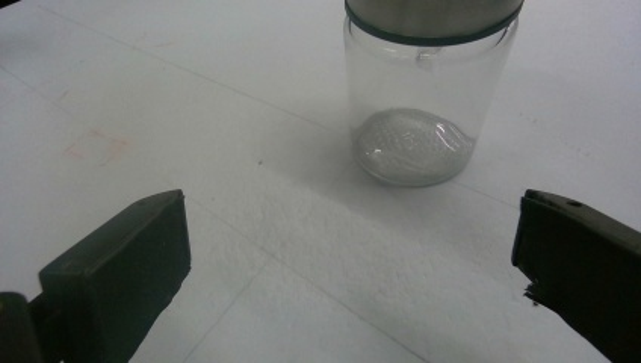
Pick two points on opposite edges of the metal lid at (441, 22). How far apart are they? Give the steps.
Actual size: about 6.1 cm
Opposite edges: (353, 22), (510, 22)
Size in pixels = 510 - 353 = 157 px
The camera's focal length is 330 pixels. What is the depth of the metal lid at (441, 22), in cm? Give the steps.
Depth = focal length * actual size / size in pixels = 330 * 6.1 / 157 = 12.8 cm
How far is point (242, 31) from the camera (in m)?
0.327
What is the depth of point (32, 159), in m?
0.242
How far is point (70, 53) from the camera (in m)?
0.339
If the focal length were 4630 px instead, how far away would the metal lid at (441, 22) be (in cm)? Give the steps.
Depth = focal length * actual size / size in pixels = 4630 * 6.1 / 157 = 179.9 cm
